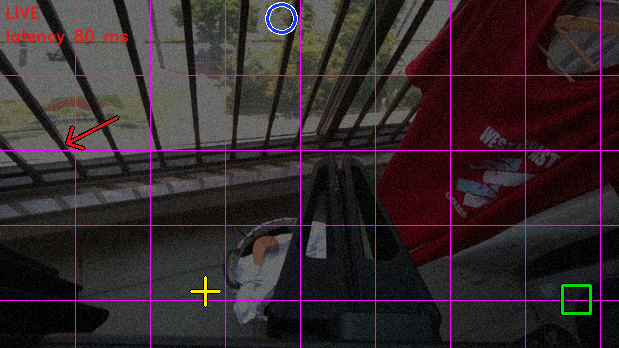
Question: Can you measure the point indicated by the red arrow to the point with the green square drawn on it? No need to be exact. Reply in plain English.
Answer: Measured point to point, the point indicated by the red arrow and the point with the green square drawn on it are 2137 mm apart.

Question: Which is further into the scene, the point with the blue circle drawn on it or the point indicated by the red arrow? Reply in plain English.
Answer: As for the point with the blue circle drawn on it and the point indicated by the red arrow, the farther away is the point indicated by the red arrow.

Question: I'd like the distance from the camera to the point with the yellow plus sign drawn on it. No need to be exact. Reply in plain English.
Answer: Looking through the camera, the point with the yellow plus sign drawn on it is about 1253 mm away.

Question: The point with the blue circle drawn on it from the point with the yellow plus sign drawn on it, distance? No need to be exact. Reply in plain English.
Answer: The vector from the point with the blue circle drawn on it to the point with the yellow plus sign drawn on it has a length of 1037 mm.

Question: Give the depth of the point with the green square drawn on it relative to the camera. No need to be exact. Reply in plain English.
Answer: The depth of the point with the green square drawn on it is 1420 mm.

